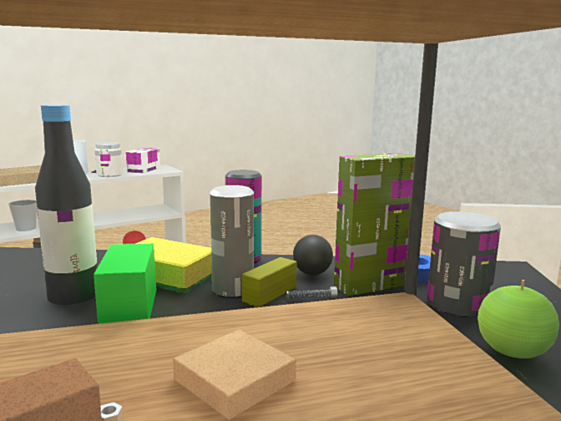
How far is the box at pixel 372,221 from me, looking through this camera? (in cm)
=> approx. 61 centimeters
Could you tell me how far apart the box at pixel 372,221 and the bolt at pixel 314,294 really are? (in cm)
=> approx. 12 centimeters
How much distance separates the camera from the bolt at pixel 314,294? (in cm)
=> approx. 61 centimeters
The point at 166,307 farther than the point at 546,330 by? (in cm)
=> approx. 13 centimeters
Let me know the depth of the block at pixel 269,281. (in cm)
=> approx. 60 centimeters
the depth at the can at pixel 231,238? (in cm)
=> approx. 59 centimeters
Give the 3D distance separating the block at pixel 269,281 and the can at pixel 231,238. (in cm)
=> approx. 7 centimeters
